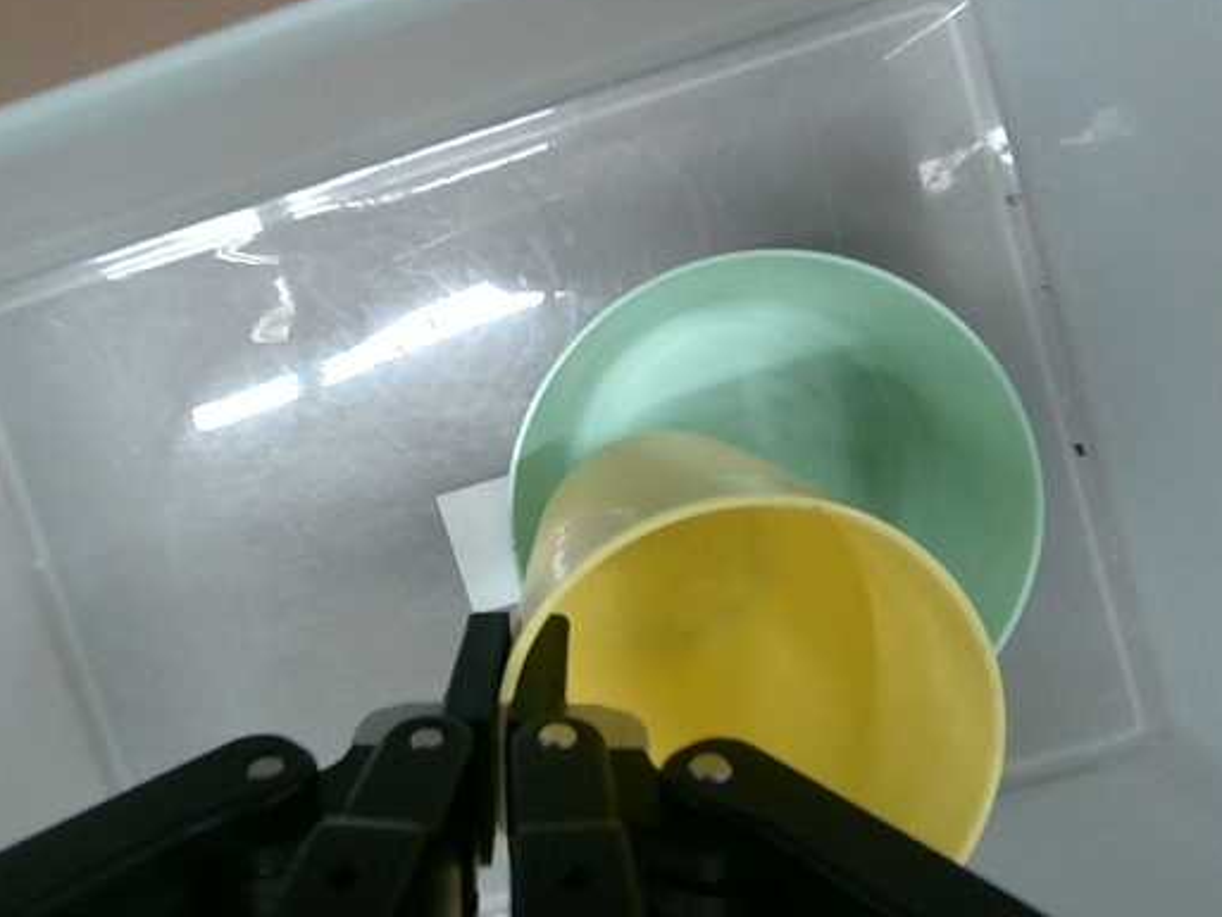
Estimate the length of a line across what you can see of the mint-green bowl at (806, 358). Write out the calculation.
Real size ≈ 11.5 cm
Opposite edges: (540, 389), (1039, 469)
Size in the image = √((1039 − 540)² + (469 − 389)²) = 505 px
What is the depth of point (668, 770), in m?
0.111
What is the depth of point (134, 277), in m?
0.267
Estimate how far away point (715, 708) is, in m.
0.218
